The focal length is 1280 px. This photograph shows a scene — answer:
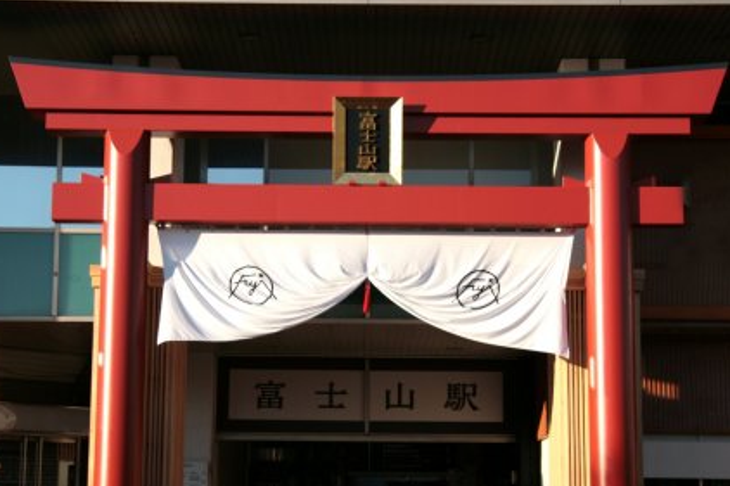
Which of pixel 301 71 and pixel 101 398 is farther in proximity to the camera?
pixel 301 71

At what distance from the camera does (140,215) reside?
17.6m

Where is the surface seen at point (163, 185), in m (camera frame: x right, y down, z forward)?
(-2.81, -0.79, 17.80)

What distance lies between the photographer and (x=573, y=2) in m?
17.8

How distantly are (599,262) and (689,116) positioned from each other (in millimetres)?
2463

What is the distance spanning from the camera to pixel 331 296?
689 inches

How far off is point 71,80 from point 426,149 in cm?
608

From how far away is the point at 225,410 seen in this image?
22.0 m

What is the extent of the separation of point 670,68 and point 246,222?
6257 millimetres

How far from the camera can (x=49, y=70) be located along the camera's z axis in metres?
17.8

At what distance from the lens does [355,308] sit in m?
19.6

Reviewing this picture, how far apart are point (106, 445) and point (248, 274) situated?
3002 millimetres

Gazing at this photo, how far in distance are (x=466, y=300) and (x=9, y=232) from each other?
7828mm

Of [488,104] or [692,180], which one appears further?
[692,180]

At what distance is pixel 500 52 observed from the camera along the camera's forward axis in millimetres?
19628

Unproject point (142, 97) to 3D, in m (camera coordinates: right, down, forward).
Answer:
(-3.09, -2.02, 17.81)

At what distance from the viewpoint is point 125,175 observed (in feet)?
57.9

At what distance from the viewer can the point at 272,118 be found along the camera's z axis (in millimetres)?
17864

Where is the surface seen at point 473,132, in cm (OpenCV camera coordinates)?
(151, -154, 1788)

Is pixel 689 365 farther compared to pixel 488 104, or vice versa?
pixel 689 365

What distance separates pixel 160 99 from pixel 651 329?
28.8 feet
